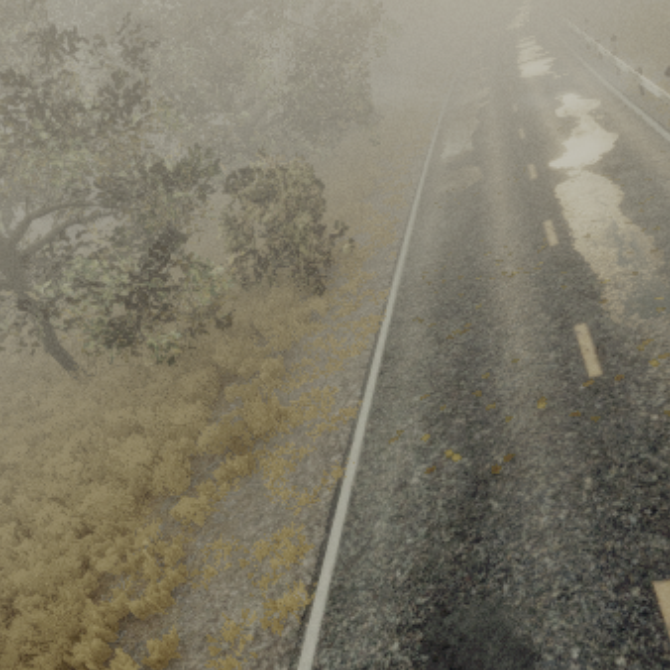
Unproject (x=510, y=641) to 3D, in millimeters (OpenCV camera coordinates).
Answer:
(1616, 2816, 5477)

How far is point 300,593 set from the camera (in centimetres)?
747

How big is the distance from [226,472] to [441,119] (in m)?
25.2

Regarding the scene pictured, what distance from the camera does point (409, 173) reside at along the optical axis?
24535 millimetres

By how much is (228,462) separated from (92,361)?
27.2 feet

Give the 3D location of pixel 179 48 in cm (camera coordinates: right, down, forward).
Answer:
(-532, -1008, 2427)

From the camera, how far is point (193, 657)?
7369mm

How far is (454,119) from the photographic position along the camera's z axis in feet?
96.8

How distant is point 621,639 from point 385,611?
95.4 inches

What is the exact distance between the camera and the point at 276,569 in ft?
26.5

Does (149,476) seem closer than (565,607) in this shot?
No

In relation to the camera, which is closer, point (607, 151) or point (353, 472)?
point (353, 472)

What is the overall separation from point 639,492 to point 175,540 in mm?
6506

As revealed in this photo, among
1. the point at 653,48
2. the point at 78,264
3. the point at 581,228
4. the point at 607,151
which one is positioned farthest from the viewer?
the point at 653,48

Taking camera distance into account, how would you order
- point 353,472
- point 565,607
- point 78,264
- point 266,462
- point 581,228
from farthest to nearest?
1. point 78,264
2. point 581,228
3. point 266,462
4. point 353,472
5. point 565,607

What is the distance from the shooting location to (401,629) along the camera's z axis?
20.3 feet

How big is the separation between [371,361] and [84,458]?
6.05 m

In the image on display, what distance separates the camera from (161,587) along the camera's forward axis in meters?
8.47

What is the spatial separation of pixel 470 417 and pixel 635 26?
2759 centimetres

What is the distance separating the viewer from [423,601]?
20.8 ft

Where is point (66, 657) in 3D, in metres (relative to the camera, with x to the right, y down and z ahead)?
(-3.13, 3.84, 7.74)

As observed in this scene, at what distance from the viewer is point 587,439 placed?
24.1ft

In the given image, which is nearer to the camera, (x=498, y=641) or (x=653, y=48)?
(x=498, y=641)
